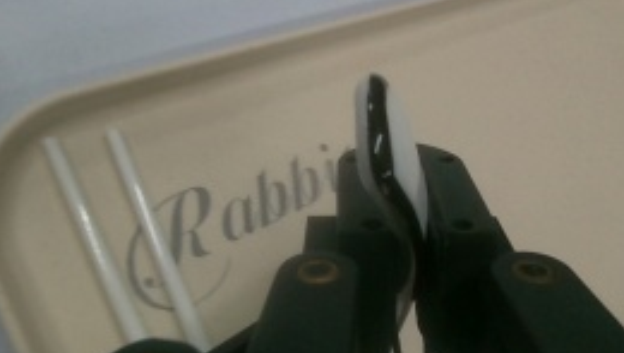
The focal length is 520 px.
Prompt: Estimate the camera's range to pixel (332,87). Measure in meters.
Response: 0.194 meters

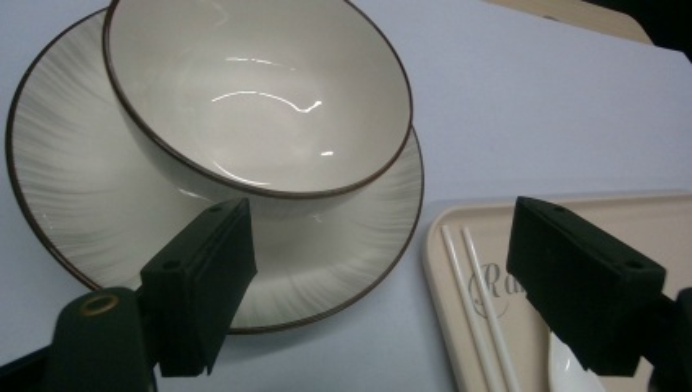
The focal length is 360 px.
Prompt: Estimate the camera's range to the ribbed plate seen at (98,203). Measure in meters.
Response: 0.147 meters

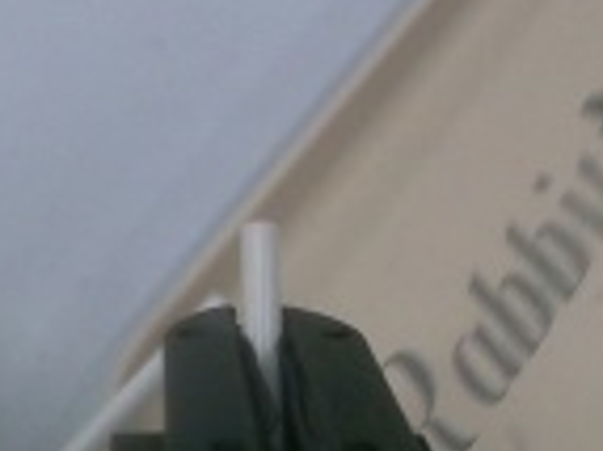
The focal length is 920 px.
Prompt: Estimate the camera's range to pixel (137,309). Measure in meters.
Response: 0.177 meters

